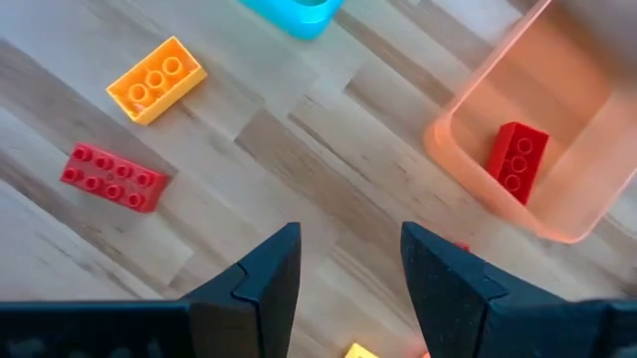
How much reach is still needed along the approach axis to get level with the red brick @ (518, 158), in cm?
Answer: 15.7cm
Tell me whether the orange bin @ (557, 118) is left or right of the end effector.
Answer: right
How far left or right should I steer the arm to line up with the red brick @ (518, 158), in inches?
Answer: 5.8in right
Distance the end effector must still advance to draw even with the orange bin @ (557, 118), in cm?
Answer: 19.6cm
